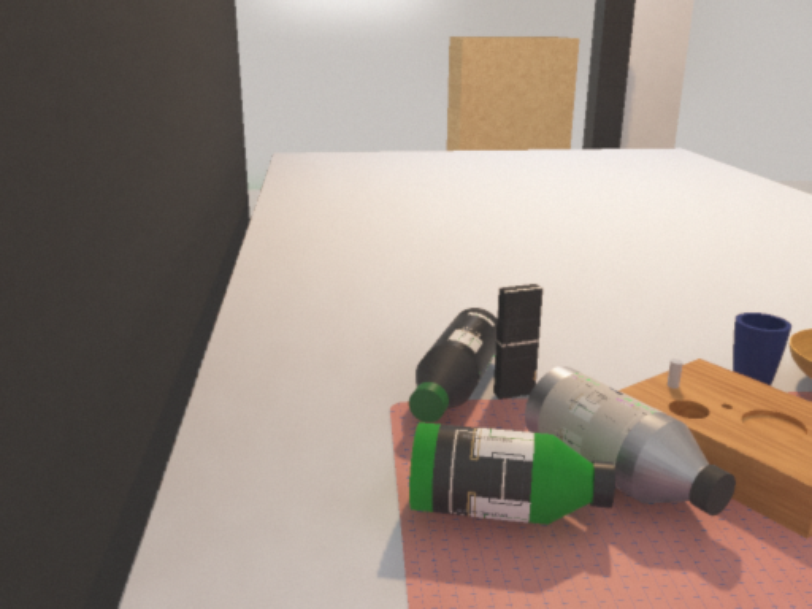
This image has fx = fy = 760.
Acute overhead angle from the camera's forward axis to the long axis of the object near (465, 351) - 19 degrees
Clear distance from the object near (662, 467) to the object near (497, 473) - 0.6 cm
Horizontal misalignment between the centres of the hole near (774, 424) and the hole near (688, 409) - 5.9 cm
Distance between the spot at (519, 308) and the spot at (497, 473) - 19.8 cm
